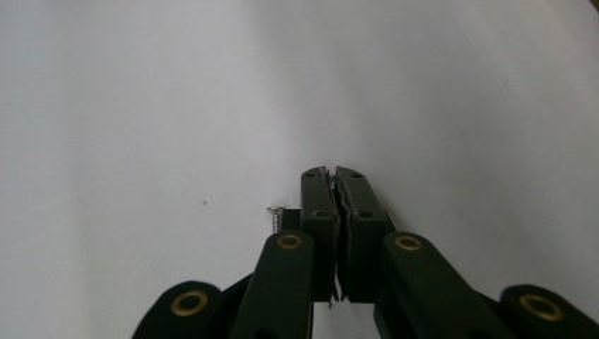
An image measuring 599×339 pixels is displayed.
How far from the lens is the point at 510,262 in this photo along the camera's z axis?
0.332 ft

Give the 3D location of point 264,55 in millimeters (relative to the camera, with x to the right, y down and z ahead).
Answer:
(-15, -50, 136)

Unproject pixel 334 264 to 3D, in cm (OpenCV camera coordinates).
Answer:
(0.9, 2.4, 7.7)

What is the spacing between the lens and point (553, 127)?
0.11 meters

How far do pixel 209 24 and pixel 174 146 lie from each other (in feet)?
0.20

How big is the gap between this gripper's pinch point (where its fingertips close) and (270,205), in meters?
0.02

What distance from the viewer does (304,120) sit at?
0.12 meters

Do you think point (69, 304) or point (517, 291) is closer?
point (517, 291)

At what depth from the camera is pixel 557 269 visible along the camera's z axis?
9.9 centimetres

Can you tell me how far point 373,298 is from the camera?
0.248ft

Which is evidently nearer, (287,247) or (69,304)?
(287,247)

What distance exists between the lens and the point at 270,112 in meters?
0.13

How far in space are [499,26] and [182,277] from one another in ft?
0.53

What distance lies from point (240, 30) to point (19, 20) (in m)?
0.12

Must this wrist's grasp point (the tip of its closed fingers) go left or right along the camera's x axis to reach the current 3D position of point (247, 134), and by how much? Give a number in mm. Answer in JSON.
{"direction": "left", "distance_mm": 30}

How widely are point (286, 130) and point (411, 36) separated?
68mm

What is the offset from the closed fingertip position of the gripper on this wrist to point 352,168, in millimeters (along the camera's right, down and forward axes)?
(11, -7, 4)

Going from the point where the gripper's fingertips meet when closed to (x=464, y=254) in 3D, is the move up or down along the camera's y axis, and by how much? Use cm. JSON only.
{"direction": "down", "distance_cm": 2.3}

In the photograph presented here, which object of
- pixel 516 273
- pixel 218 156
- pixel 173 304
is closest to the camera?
pixel 173 304

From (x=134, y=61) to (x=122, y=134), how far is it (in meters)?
0.04

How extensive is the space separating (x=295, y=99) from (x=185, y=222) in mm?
66

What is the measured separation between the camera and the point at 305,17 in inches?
5.50

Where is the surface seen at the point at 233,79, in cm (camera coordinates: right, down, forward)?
(-2.8, -3.9, 13.4)

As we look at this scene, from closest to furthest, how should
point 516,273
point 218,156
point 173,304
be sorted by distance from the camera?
point 173,304 < point 516,273 < point 218,156

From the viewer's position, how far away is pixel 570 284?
98 mm

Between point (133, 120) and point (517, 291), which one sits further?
point (133, 120)

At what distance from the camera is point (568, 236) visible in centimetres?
10.2
